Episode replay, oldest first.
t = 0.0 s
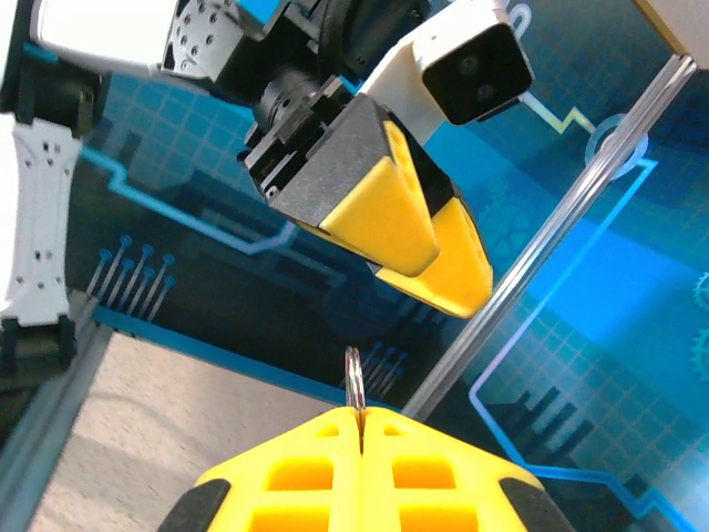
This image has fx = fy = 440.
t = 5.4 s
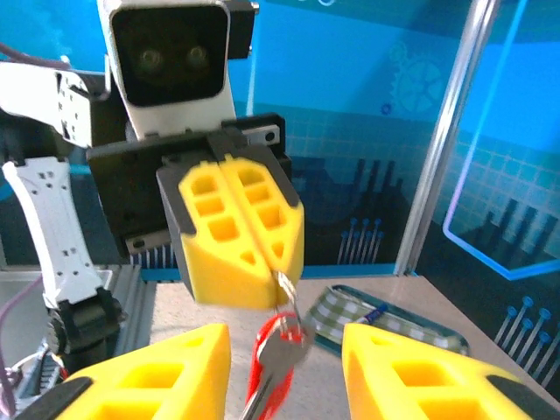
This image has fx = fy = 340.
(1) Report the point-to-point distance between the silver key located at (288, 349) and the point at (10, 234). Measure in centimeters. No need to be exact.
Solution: 84
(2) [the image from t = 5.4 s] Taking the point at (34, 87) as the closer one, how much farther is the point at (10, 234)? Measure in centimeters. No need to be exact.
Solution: 37
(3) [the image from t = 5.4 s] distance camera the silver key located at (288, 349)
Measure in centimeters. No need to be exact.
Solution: 12
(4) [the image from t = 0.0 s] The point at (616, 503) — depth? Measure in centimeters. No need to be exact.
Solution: 65
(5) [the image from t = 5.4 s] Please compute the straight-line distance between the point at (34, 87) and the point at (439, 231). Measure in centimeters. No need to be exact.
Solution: 89
